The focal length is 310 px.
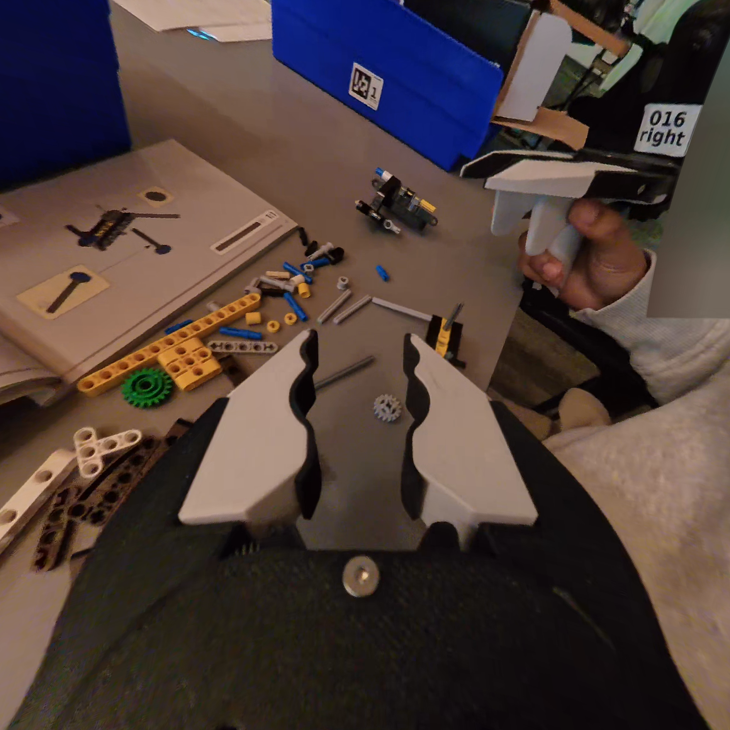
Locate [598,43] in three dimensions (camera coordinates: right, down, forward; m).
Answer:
(0.785, -1.081, 1.038)

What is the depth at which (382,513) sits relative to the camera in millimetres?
169

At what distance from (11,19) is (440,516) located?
28.8 centimetres

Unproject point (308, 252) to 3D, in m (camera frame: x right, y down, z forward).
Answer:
(-0.044, -0.088, 0.242)

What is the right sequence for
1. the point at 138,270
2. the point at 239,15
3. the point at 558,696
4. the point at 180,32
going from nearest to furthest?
the point at 558,696
the point at 138,270
the point at 180,32
the point at 239,15

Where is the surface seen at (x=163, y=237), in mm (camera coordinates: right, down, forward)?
(-134, -85, 207)

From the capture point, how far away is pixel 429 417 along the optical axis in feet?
0.285

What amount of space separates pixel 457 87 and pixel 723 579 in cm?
42.1

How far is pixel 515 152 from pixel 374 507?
0.808 feet

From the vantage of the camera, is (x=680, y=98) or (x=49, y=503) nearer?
(x=49, y=503)

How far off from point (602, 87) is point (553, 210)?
4395mm

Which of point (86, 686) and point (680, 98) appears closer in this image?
point (86, 686)

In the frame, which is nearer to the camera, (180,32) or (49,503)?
(49,503)

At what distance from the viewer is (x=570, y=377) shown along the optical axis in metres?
1.338

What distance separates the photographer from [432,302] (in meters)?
0.262

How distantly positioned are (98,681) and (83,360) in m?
0.164

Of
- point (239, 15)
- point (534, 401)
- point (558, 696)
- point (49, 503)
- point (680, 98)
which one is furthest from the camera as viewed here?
point (534, 401)

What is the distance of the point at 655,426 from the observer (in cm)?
20.3

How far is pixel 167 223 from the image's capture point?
0.214 m

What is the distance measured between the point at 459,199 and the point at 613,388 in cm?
28.1

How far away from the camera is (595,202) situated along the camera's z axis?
0.211 metres

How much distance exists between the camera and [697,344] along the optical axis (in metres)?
0.267

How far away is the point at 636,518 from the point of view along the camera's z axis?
16.2 centimetres
